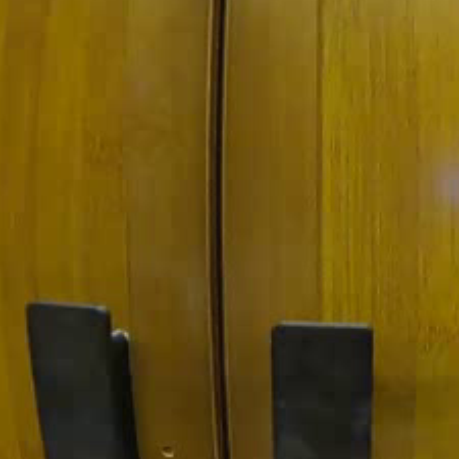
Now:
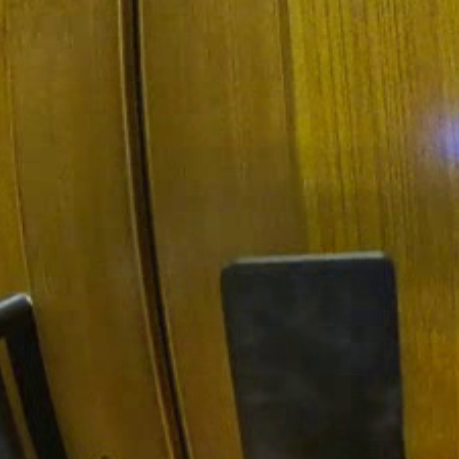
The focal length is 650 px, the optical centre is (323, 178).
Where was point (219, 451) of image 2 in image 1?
[253, 445]
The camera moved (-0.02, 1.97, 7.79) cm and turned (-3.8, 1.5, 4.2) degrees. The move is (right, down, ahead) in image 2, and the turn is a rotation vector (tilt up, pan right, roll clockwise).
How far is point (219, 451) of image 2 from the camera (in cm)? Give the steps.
Match in image 1: (253, 445)
Lens distortion: too large to triangulate
Estimated depth ≈ 14.9 cm
